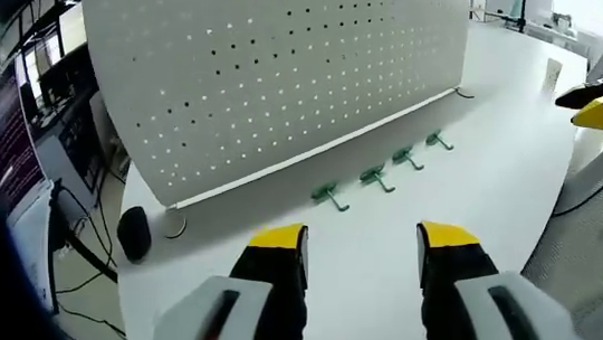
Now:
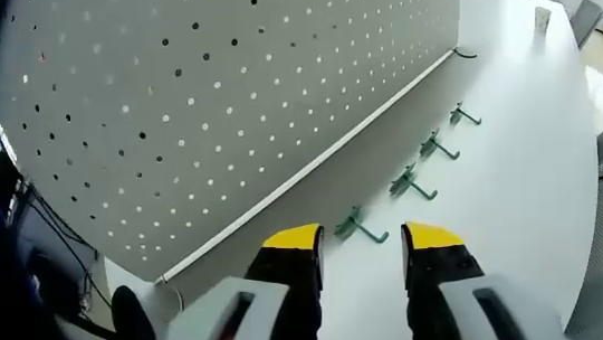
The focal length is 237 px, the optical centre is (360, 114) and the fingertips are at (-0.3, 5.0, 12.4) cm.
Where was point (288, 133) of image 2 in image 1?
[283, 129]
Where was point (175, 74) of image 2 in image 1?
[216, 73]
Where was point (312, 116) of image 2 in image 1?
[304, 121]
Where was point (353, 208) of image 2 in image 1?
[330, 183]
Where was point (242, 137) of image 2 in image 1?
[250, 123]
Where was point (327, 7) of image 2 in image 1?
[340, 42]
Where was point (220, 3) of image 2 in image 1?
[254, 32]
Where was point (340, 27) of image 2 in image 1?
[347, 57]
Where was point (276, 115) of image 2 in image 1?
[276, 114]
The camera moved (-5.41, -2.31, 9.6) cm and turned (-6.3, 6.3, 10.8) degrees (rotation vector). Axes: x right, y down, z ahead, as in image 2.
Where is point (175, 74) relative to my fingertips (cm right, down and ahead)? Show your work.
In image 1: (216, 73)
Lens distortion: too large to triangulate
Depth ≈ 13.2 cm
Right of the camera ≈ -13.4 cm
Down from the camera ≈ -2.9 cm
Offset = (right, down, depth) - fingertips = (-13.4, -2.9, 13.2) - (-0.3, 5.0, 12.4) = (-13.1, -7.9, 0.8) cm
If I closed now, would that point be between the fingertips? no
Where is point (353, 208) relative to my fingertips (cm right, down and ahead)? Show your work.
In image 1: (330, 183)
Lens distortion: small
With the camera's turn undone = (330, 183) rotated by (6.3, -6.3, -10.8) degrees = (315, 163)
Shift in y = 163 - 208 = -45 px
Pixels from centre = 163 - 114 = 49 px
Depth = (focal length * move down - pixels from centre * move ahead) / shift = (237 * (-2.31) - 49 * 9.6) / (-45) = (-547.47 - 470.4) / (-45) = -1017.87 / (-45) = 22.6 cm
Right of the camera ≈ -0.7 cm
Down from the camera ≈ 9.6 cm
Offset = (right, down, depth) - fingertips = (-0.7, 9.6, 22.6) - (-0.3, 5.0, 12.4) = (-0.4, 4.6, 10.2) cm
If I closed now, would that point be between the fingertips? no
